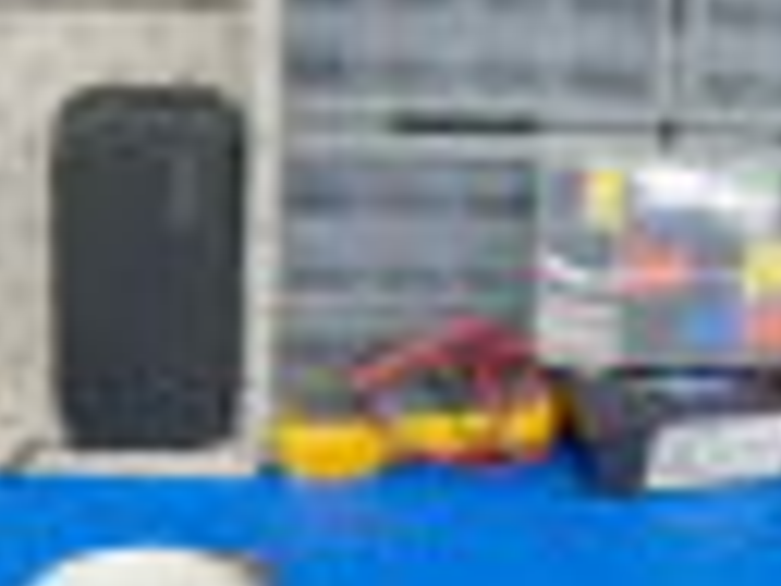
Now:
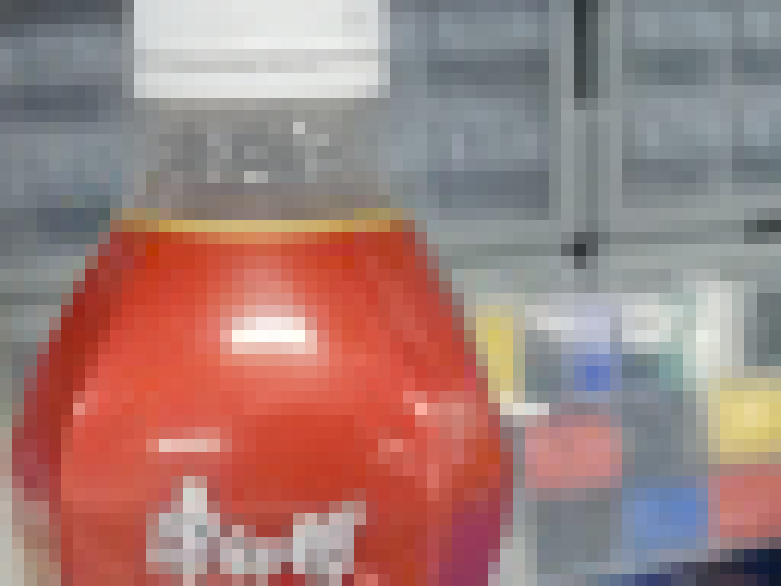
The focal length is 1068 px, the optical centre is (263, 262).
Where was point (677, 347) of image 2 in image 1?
[727, 208]
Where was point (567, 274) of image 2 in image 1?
[655, 148]
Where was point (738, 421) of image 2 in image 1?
[766, 267]
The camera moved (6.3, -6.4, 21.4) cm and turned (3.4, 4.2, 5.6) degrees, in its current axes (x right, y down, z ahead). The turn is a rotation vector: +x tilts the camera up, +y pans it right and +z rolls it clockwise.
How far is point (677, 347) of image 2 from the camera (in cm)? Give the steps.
Match in image 1: (727, 208)
Lens distortion: too large to triangulate
Depth ≈ 46.5 cm
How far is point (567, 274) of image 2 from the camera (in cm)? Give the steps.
Match in image 1: (655, 148)
Lens distortion: too large to triangulate
Depth ≈ 48.1 cm
